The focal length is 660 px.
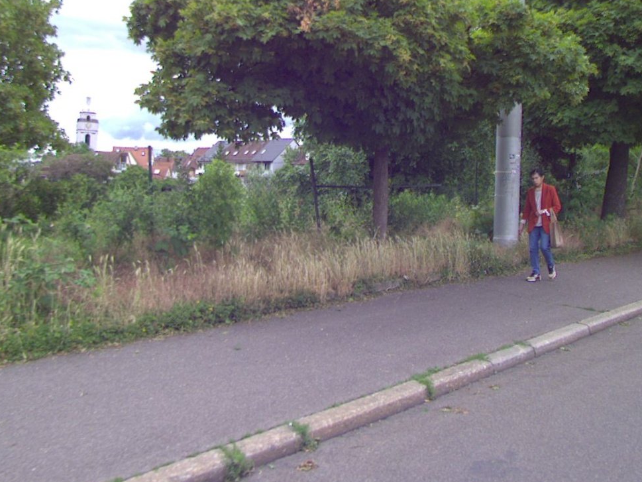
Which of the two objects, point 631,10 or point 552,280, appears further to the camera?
point 631,10

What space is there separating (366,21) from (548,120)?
7915 mm

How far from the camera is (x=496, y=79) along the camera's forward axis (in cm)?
833

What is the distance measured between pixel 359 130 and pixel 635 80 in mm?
5717

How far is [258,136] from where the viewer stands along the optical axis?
6613mm

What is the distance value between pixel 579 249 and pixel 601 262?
1031mm

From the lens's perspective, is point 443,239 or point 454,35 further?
point 443,239

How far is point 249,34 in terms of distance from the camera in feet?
20.9

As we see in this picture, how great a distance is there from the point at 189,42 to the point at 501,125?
22.0 feet

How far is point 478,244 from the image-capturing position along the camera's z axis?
33.0ft

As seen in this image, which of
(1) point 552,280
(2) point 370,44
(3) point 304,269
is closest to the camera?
(2) point 370,44

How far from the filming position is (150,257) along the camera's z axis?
23.0 ft

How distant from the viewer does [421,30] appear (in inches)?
254

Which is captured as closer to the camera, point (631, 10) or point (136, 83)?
point (136, 83)

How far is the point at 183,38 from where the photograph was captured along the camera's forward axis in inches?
249

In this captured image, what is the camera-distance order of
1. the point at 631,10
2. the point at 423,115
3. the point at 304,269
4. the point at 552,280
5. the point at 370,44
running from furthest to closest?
the point at 631,10 > the point at 552,280 > the point at 423,115 > the point at 304,269 > the point at 370,44

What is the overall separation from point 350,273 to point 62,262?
3.53 metres

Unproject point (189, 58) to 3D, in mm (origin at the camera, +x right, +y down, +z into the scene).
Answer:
(-1387, -1844, 6732)

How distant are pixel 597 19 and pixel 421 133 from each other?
517 cm

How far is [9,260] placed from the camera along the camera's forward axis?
578cm

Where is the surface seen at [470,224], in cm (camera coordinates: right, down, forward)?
(266, -30, 1199)

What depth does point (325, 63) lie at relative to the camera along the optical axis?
262 inches

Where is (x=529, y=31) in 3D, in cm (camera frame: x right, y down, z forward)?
(261, -252, 819)
